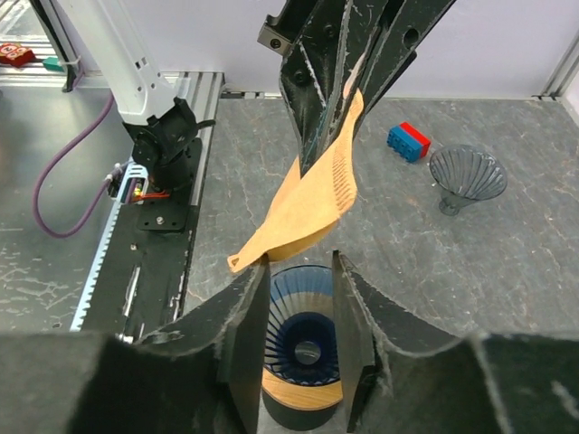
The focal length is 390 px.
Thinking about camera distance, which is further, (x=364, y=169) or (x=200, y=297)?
(x=364, y=169)

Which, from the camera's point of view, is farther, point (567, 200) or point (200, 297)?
point (567, 200)

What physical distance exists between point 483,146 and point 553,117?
188 millimetres

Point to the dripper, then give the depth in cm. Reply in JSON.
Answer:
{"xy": [303, 316], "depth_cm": 34.9}

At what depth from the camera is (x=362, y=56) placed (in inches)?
6.85

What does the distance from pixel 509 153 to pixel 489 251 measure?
0.766ft

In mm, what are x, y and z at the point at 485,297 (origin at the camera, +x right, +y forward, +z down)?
(265, 515, 108)

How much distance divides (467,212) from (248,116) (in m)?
0.426

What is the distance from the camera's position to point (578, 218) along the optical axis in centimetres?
59.6

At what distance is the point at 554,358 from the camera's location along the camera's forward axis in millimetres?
31

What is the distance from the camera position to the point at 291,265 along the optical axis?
1.793 feet

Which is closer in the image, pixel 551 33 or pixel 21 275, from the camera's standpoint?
pixel 21 275

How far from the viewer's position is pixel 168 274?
0.537 meters

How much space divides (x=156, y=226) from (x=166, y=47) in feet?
1.370

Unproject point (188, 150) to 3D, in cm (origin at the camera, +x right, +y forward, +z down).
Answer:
(-17.1, 67.2, -11.3)

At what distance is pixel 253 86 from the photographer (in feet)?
2.749

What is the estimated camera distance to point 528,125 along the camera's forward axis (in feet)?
2.405

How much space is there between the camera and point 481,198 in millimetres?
539

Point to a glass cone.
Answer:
[467,176]
